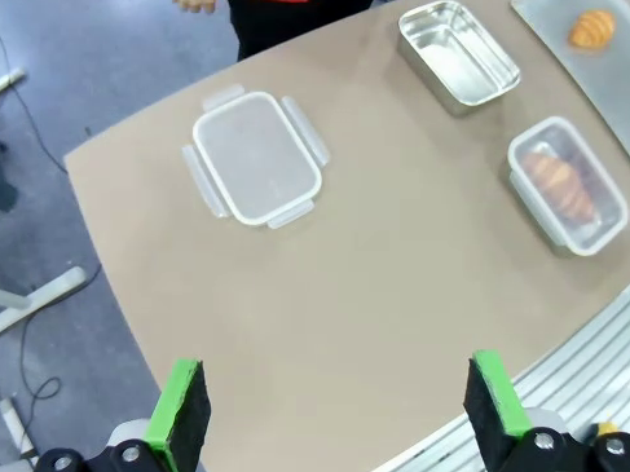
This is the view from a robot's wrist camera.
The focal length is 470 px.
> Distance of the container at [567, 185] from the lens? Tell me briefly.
In this image, the depth of the container at [567, 185] is roughly 60.1 centimetres.
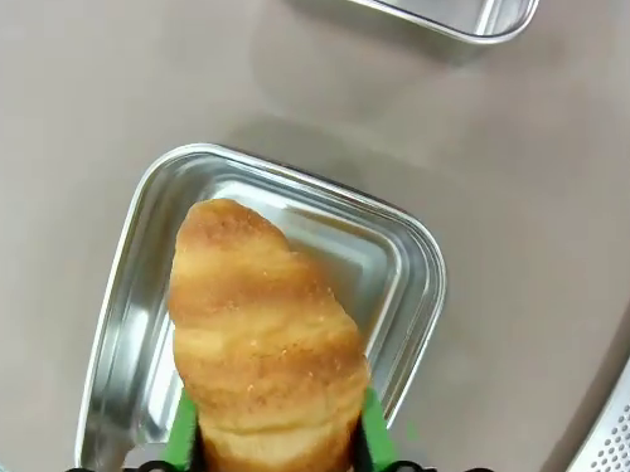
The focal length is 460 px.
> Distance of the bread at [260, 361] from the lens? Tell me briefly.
In this image, the depth of the bread at [260, 361] is roughly 11.0 centimetres.
